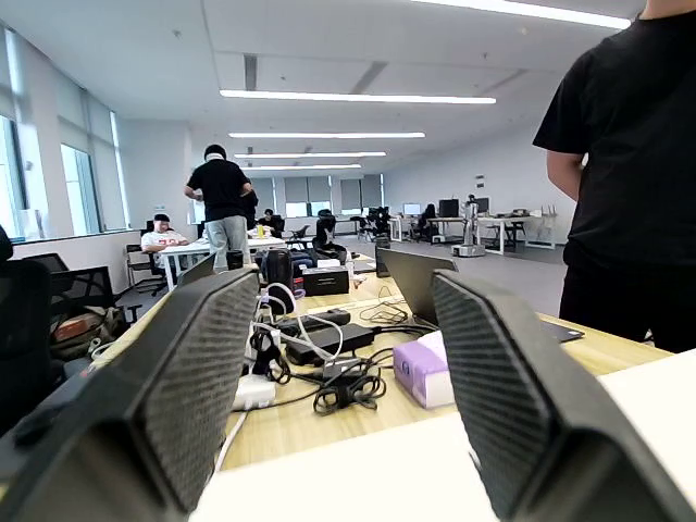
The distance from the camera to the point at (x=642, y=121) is 0.77 meters.
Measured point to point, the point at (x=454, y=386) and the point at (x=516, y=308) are 0.03 meters apart.
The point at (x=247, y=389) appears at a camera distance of 0.59 meters.
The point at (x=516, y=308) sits 0.07 meters from the camera.
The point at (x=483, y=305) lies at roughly 0.07 meters from the camera.
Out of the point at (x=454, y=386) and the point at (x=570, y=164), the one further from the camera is the point at (x=570, y=164).
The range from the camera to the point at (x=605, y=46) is 0.82 meters.
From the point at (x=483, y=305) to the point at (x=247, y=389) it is 0.60 meters.
